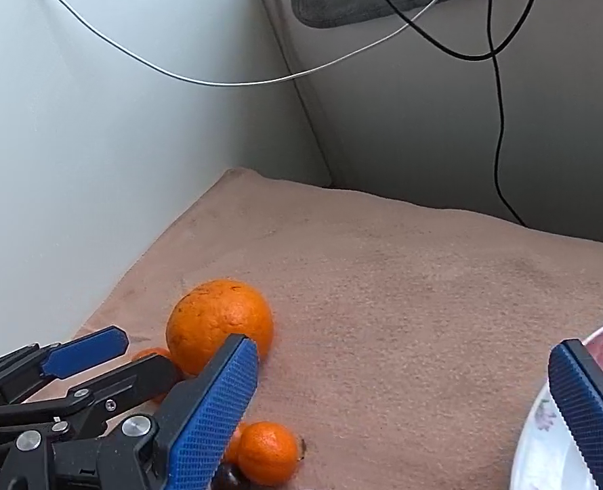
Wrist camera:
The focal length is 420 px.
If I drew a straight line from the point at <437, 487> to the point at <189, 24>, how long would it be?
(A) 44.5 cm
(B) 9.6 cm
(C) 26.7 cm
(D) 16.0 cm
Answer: (A)
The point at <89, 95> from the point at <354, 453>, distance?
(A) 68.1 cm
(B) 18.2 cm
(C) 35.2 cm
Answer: (C)
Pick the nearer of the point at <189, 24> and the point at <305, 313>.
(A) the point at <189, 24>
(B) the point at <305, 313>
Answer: (B)
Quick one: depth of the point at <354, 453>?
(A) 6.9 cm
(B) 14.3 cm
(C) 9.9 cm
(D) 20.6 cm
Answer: (D)
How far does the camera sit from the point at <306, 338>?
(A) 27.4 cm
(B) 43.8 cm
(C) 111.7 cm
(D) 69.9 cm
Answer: (A)
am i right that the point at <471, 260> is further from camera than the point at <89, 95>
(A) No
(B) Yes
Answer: (A)
